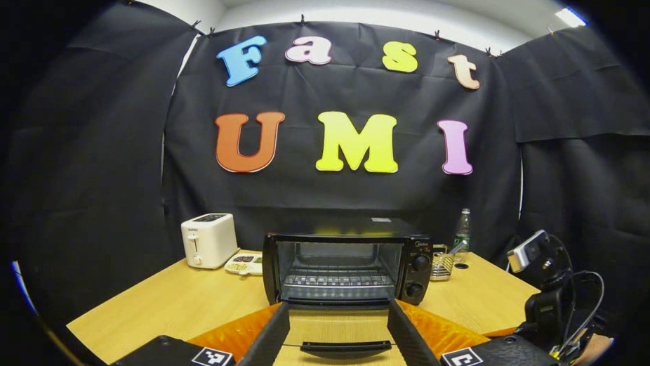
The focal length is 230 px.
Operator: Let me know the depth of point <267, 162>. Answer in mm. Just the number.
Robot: 875
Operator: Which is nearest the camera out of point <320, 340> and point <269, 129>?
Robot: point <320, 340>
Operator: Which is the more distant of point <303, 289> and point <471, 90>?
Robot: point <471, 90>
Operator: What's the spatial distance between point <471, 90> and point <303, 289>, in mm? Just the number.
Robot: 1243
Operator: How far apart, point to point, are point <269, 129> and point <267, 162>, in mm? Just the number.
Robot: 156
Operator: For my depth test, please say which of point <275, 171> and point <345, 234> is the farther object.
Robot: point <275, 171>
